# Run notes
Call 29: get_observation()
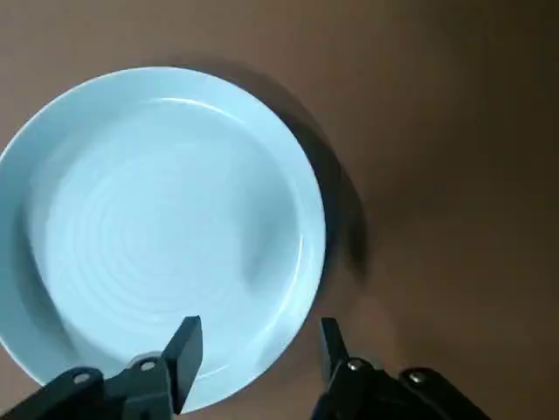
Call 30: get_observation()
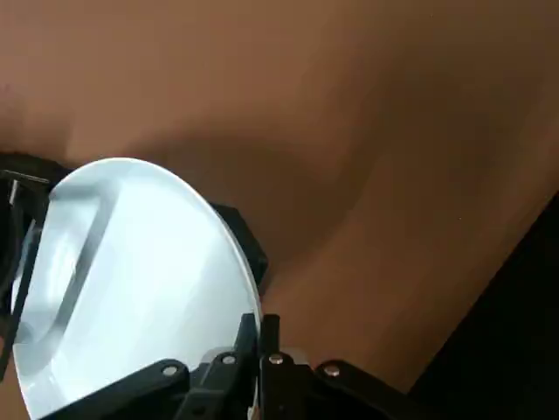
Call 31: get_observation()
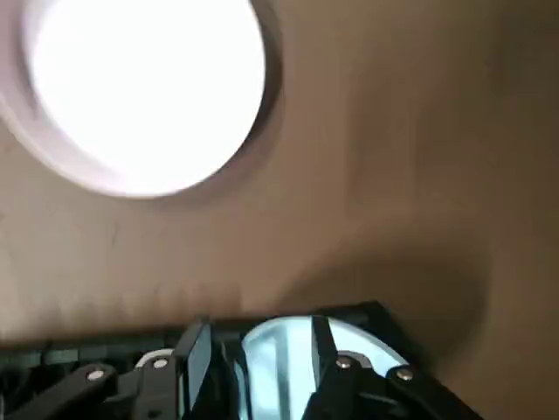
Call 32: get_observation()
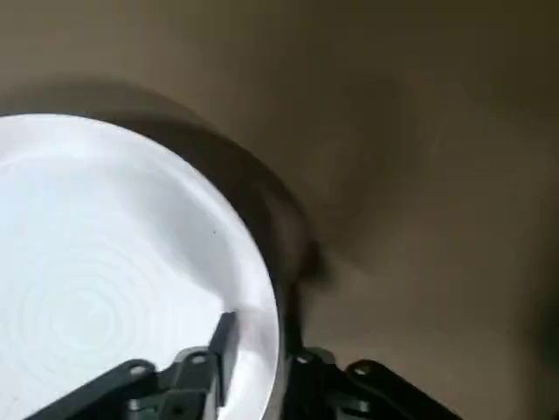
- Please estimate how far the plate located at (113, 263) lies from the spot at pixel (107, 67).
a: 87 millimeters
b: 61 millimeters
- a: 87 millimeters
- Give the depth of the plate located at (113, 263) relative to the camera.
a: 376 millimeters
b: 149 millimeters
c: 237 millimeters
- b: 149 millimeters
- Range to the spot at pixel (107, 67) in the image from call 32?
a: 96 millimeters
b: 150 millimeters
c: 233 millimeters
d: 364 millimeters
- b: 150 millimeters
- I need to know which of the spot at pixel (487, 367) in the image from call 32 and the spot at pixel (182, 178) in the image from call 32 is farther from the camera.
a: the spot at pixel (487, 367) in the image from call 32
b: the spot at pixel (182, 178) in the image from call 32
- a: the spot at pixel (487, 367) in the image from call 32
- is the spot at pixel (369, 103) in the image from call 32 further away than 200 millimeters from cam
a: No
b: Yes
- a: No
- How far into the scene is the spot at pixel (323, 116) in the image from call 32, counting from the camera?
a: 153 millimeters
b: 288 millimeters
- a: 153 millimeters
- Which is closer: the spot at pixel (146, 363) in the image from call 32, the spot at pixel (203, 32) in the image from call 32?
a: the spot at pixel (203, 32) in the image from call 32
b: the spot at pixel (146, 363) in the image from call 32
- b: the spot at pixel (146, 363) in the image from call 32
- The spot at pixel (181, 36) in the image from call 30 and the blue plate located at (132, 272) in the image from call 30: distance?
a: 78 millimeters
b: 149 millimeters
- b: 149 millimeters
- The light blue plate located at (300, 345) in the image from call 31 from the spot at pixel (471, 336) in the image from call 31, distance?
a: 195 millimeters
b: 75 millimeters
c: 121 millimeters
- a: 195 millimeters
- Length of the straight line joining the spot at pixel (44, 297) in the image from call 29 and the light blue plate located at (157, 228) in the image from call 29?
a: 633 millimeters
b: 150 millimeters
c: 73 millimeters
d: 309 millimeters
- c: 73 millimeters
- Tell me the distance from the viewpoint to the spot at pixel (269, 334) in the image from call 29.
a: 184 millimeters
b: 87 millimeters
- a: 184 millimeters
